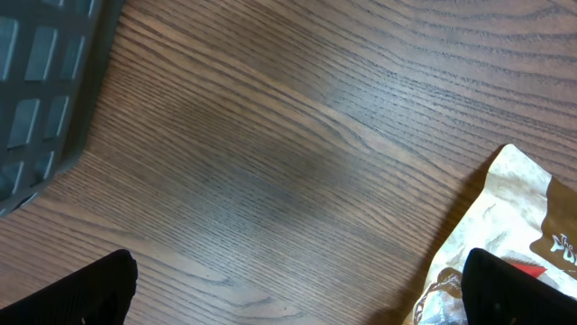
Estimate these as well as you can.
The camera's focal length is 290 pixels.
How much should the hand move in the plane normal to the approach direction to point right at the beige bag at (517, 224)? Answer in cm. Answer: Right: 15.0 centimetres, down: 4.8 centimetres
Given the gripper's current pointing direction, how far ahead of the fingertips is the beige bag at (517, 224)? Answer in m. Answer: ~0.083 metres
